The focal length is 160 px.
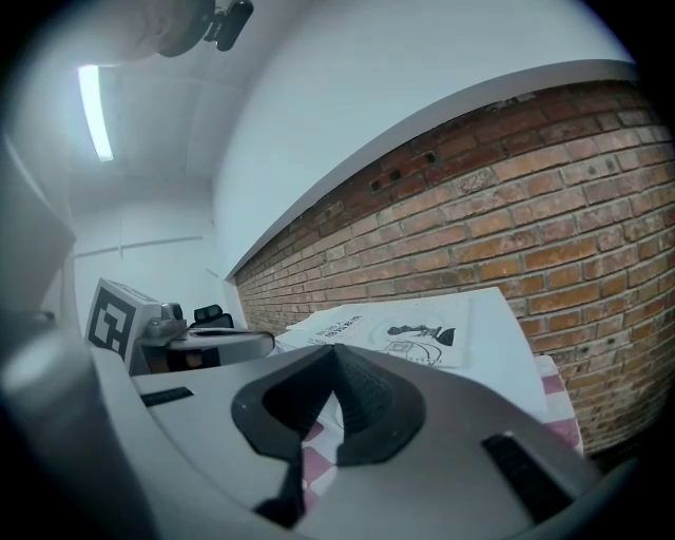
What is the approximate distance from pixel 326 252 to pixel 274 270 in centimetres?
57.7

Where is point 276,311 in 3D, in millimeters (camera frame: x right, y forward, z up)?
(-498, 1222, -357)

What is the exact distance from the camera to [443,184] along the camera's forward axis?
0.369m

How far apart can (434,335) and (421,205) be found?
0.394m

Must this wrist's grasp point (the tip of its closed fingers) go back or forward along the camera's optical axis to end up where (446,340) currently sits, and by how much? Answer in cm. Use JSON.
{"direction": "forward", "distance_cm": 3.9}

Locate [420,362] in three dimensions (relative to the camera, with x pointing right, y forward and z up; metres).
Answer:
(0.078, 0.130, -0.090)

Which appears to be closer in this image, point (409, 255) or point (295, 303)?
point (409, 255)

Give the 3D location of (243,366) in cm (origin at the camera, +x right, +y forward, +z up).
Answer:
(-4.9, 6.7, -5.1)

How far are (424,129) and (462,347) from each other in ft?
1.639

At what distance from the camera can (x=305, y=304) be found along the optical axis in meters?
0.909

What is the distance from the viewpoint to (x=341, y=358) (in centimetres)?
9.4

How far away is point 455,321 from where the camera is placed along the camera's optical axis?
175 millimetres

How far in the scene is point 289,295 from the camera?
102.7cm

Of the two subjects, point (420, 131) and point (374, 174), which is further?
point (374, 174)

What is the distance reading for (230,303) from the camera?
2077 millimetres

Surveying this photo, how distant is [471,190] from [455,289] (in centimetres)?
27.5

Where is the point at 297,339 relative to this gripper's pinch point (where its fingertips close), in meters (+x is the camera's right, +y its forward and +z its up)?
(-0.075, 0.198, -0.093)

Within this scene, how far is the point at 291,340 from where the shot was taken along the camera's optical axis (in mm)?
309

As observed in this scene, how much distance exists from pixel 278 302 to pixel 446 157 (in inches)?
49.13

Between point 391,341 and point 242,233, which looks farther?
point 242,233

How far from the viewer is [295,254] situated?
894 mm

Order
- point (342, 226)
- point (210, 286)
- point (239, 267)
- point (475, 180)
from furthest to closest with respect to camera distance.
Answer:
point (210, 286)
point (239, 267)
point (342, 226)
point (475, 180)

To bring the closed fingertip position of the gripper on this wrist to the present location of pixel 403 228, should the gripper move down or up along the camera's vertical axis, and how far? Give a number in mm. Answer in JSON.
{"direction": "up", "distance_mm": 176}

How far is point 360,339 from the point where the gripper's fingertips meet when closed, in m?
0.133

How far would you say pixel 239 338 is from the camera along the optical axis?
0.448ft

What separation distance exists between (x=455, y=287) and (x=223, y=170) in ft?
7.645

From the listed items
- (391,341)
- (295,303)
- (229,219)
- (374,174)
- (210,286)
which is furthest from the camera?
(210,286)
